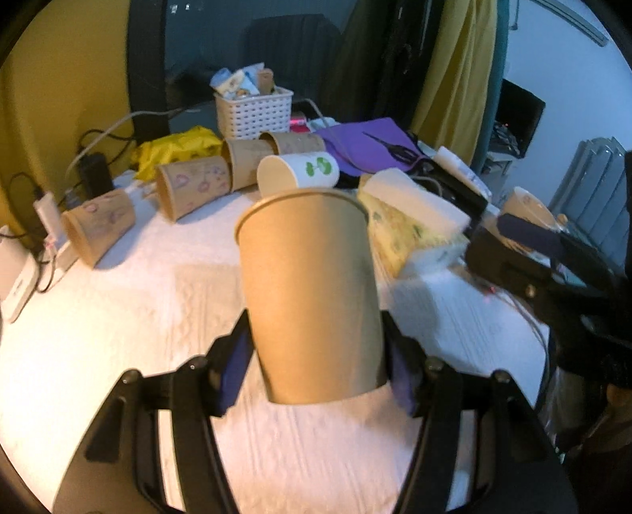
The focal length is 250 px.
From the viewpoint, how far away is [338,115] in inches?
33.99

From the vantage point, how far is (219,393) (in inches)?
2.62

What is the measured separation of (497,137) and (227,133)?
151.9 cm

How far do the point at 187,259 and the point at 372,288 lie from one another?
202 millimetres

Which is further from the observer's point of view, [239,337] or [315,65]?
[315,65]

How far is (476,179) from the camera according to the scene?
325mm

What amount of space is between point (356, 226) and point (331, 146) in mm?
297

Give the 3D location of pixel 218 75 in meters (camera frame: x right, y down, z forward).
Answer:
(-0.145, -0.270, 0.270)

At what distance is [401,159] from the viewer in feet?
1.20

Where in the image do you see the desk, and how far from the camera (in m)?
[116, 315], 0.171 m

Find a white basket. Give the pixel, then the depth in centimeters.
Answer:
[255, 113], 29.0 centimeters

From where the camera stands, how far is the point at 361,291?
93 mm

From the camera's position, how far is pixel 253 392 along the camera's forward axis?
0.16m

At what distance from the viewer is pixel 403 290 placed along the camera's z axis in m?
0.23

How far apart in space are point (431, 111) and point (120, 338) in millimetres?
1059

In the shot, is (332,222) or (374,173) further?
(374,173)

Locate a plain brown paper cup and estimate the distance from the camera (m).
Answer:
[309,284], 0.088 m

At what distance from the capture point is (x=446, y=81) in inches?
24.88

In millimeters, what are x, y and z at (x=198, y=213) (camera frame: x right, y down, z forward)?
(-145, -54, 275)

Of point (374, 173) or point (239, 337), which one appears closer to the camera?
point (239, 337)
